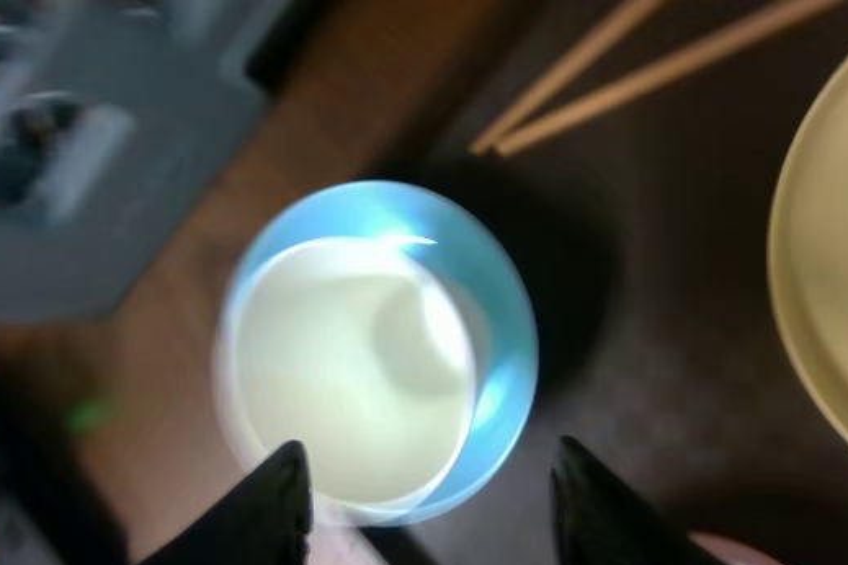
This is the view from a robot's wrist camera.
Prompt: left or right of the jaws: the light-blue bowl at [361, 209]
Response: left

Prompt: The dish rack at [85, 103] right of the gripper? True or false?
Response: false

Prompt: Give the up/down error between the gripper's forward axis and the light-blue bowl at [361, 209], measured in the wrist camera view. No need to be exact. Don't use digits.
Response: seventeen millimetres up

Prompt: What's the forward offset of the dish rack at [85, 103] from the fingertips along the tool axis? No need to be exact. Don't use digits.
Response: one hundred thirty-six millimetres

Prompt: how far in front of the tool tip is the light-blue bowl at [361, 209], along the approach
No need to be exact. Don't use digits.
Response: one hundred twenty millimetres

